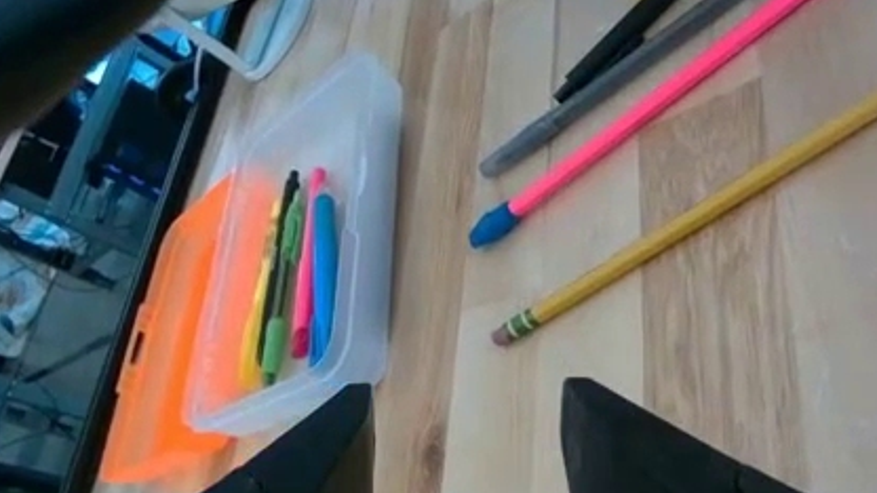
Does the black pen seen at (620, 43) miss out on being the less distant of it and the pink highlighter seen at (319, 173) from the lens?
no
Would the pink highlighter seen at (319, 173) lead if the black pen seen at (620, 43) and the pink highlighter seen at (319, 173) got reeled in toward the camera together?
no
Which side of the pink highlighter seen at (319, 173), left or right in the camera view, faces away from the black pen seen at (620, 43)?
left
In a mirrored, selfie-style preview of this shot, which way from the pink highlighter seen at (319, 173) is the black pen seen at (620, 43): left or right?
left
